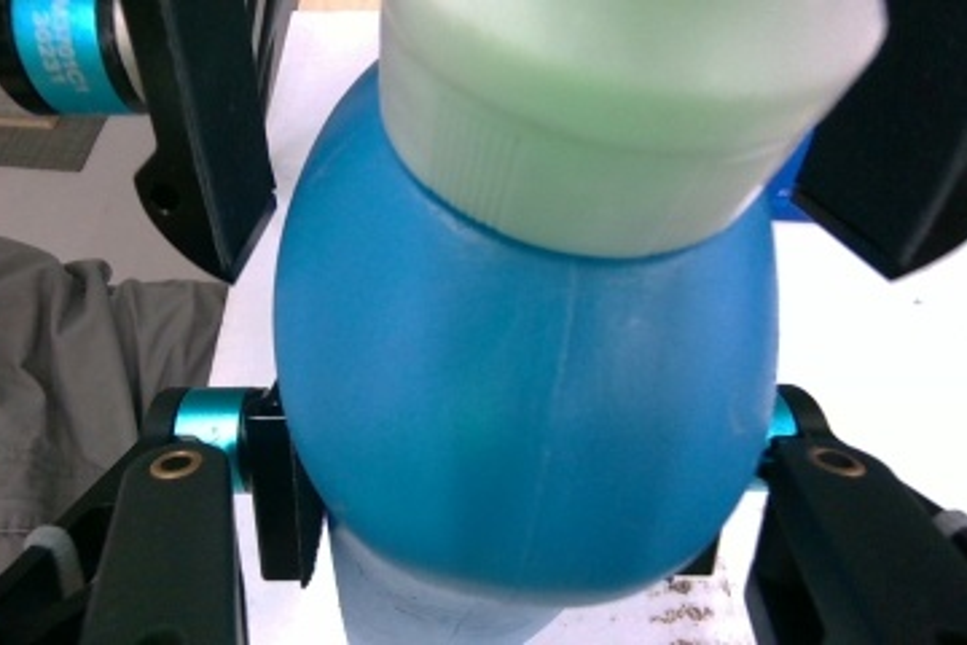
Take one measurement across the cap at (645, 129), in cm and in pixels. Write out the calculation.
Real size ≈ 2.8 cm
Edges: (385, 129), (809, 129)
Size in the image = 809 - 385 = 424 px
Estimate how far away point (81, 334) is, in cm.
34.5
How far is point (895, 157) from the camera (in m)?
0.070
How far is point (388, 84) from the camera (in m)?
0.043
